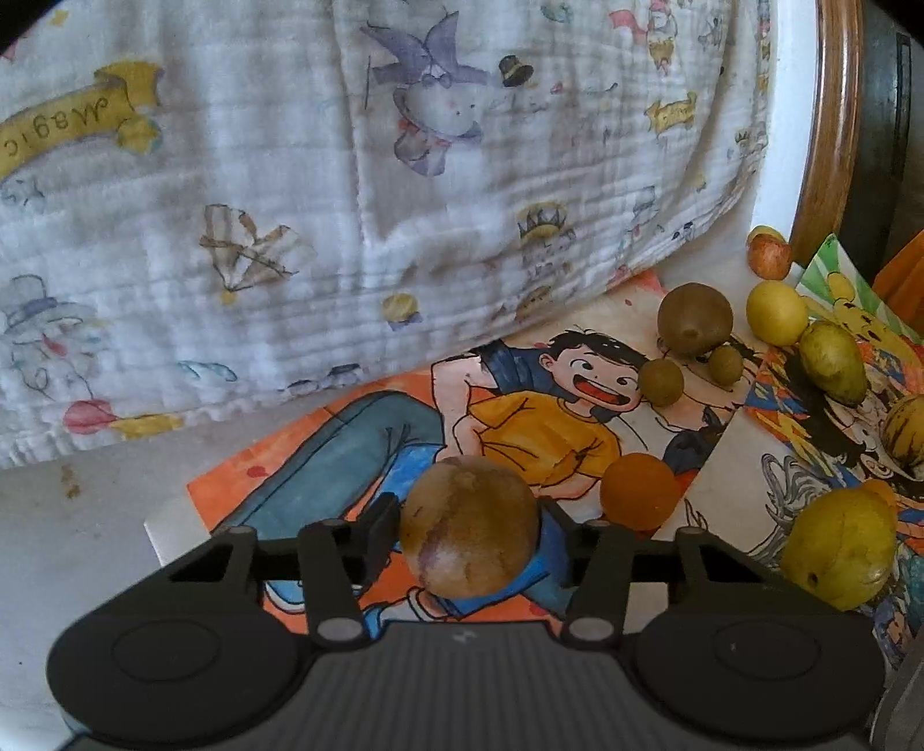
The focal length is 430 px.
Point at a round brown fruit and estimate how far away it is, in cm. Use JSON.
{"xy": [471, 529], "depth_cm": 12.1}
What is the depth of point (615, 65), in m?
0.156
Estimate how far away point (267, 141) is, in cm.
10.2
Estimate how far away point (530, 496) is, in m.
0.136
